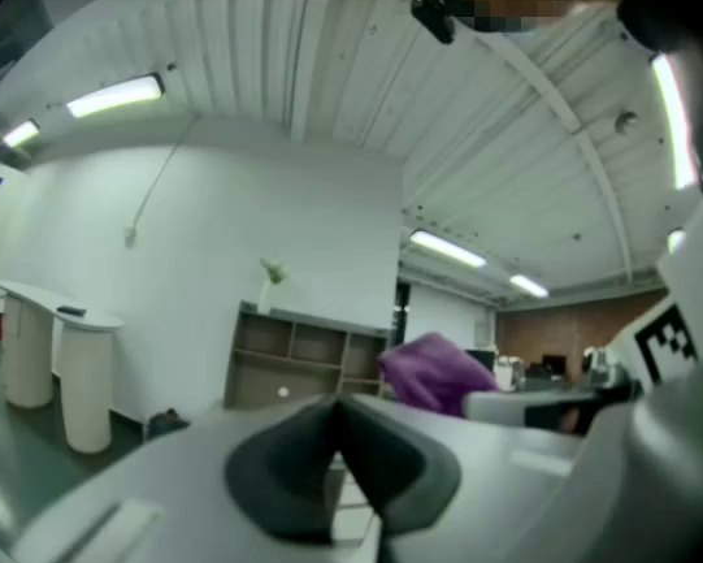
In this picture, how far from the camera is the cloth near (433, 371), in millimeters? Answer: The depth is 165 mm.
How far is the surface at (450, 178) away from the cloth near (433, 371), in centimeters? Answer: The distance is about 223.8 cm.
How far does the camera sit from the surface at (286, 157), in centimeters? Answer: It's 137.2 cm away.
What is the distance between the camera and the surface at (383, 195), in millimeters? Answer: About 1579 mm from the camera.
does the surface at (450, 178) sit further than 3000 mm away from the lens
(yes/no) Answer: No.
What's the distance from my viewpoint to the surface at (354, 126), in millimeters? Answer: Its depth is about 1478 mm.
